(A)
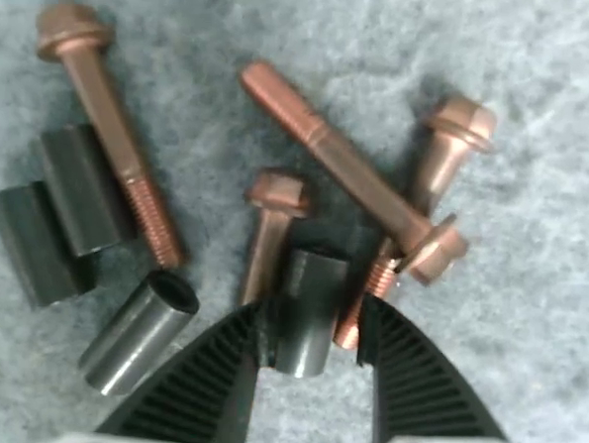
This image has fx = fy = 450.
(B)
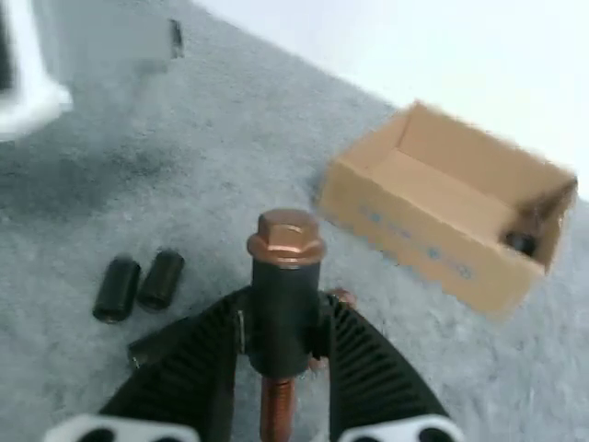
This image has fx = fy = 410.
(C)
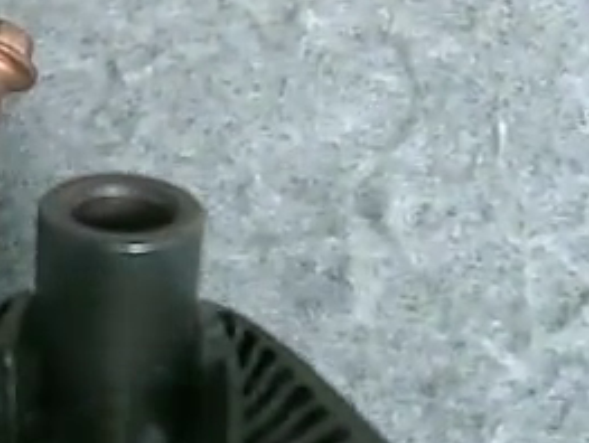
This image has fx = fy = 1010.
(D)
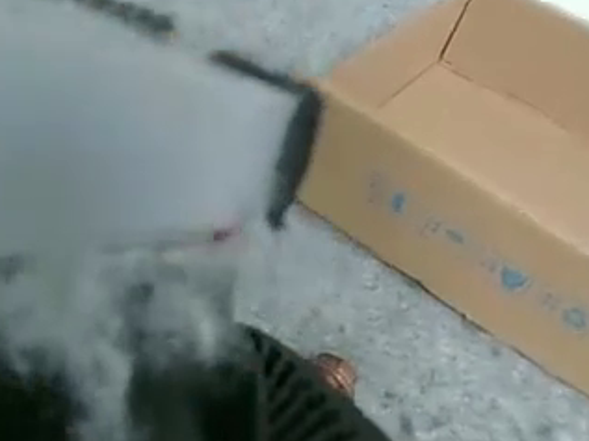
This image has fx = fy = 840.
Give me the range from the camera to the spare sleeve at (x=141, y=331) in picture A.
About 4.9 inches.
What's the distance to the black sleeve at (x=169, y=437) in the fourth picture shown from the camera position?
The black sleeve at (x=169, y=437) in the fourth picture shown sits about 4.6 inches away.
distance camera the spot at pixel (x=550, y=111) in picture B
It's about 16.1 inches away.
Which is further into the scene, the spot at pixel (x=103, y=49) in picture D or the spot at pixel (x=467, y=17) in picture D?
It would be the spot at pixel (x=467, y=17) in picture D.
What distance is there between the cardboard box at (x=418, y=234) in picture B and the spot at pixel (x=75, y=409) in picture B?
I'd say 8.3 inches.
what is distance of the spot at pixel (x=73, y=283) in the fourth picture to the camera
4.4 inches from the camera.
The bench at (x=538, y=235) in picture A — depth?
That's 4.7 inches.
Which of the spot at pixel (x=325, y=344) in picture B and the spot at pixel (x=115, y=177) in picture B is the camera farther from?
The spot at pixel (x=115, y=177) in picture B, by depth.
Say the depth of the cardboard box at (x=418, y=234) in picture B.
I'd say 10.7 inches.
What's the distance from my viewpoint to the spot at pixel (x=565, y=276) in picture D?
The spot at pixel (x=565, y=276) in picture D sits about 10.7 inches away.
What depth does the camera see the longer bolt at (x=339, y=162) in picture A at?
Approximately 4.6 inches.
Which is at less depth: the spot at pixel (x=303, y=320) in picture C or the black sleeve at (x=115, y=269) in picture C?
That's the black sleeve at (x=115, y=269) in picture C.
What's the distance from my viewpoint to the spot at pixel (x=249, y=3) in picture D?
I'd say 17.2 inches.
